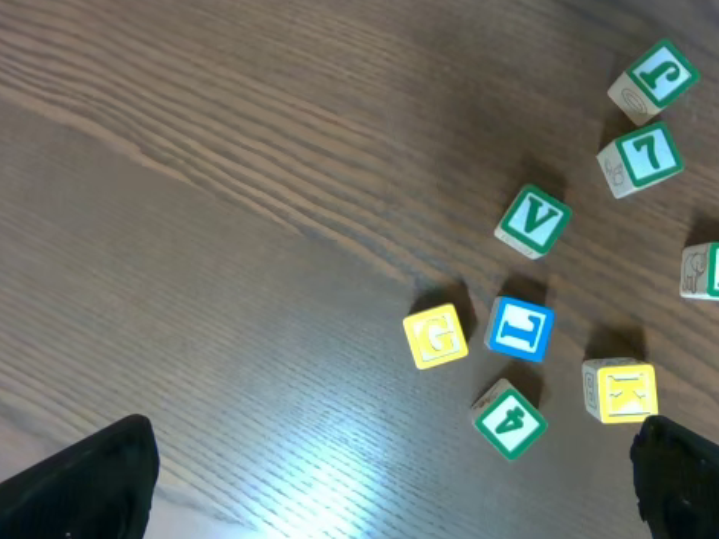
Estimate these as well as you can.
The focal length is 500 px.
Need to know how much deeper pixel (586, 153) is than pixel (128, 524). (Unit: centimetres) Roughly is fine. 20
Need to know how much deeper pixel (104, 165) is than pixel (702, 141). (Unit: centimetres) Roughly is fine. 6
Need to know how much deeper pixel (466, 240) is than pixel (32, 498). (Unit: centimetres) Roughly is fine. 23
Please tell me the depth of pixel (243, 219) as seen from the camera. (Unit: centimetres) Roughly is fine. 33
